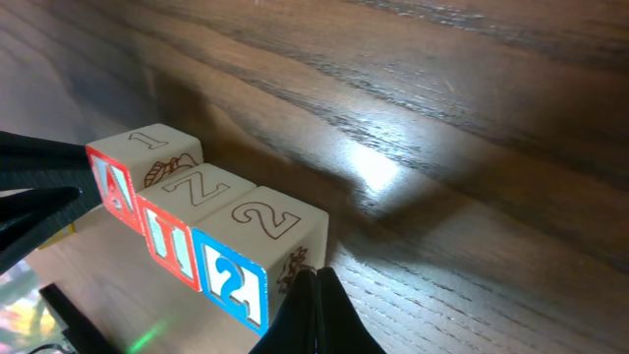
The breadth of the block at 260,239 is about 4.1 cm.
